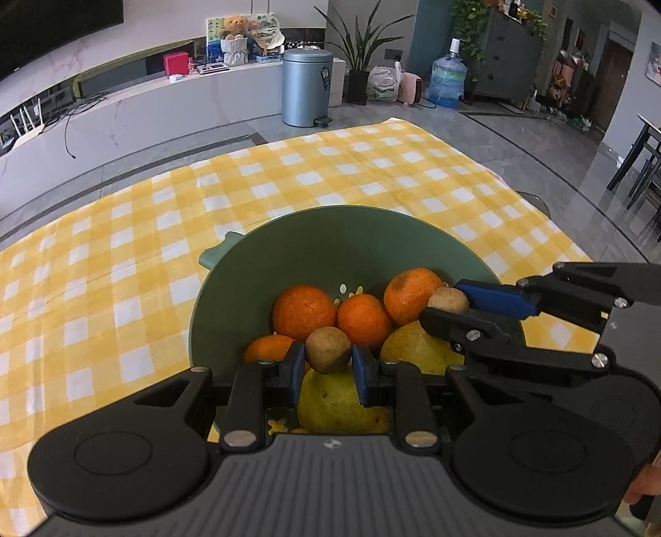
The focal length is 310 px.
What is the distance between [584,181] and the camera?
5.301 ft

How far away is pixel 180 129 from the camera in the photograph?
4.202 ft

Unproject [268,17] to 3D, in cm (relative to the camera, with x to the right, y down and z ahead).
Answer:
(-35.3, -143.6, 123.3)

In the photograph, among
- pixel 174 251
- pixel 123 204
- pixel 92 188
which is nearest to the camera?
pixel 174 251

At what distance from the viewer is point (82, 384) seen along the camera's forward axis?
18.3 cm

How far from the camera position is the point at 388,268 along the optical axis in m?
0.246

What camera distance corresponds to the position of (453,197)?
0.393 metres

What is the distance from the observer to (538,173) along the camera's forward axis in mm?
1491

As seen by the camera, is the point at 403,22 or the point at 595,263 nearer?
the point at 595,263

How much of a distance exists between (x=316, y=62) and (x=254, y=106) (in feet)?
1.381

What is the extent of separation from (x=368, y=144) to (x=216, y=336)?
41.3 cm

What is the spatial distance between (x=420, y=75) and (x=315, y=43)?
101.6cm

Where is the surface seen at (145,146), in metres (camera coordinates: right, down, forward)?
(-0.926, -0.642, 1.228)

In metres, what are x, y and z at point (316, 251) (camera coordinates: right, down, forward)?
(-0.012, -0.019, 0.232)

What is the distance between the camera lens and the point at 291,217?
8.27 inches

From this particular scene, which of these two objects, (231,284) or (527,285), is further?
(231,284)

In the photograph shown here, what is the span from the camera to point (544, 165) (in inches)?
62.86

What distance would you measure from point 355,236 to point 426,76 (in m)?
2.586

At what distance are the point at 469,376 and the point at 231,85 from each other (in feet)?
5.343

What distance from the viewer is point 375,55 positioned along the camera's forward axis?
1.784 m

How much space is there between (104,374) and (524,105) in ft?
12.749

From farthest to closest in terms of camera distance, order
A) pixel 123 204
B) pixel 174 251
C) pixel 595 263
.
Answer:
pixel 123 204 → pixel 174 251 → pixel 595 263

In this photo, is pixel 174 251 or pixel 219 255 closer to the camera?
pixel 219 255
